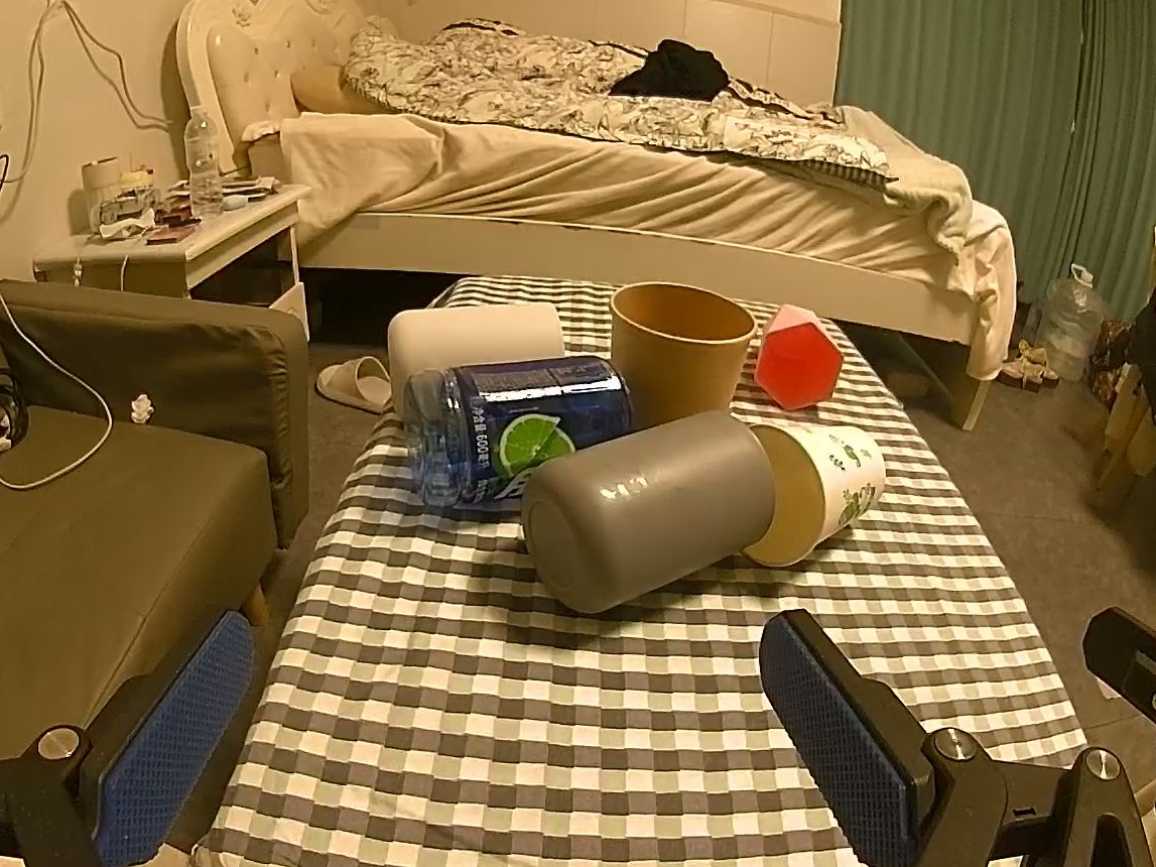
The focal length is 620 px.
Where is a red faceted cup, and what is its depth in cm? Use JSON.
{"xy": [795, 357], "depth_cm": 40.9}
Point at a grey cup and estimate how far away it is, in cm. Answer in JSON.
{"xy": [644, 513], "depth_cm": 24.1}
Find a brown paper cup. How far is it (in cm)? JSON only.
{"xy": [681, 349], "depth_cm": 31.4}
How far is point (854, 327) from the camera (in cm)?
171.5
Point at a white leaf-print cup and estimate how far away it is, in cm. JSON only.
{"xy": [820, 478], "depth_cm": 25.6}
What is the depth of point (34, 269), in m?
0.894
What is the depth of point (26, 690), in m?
0.390
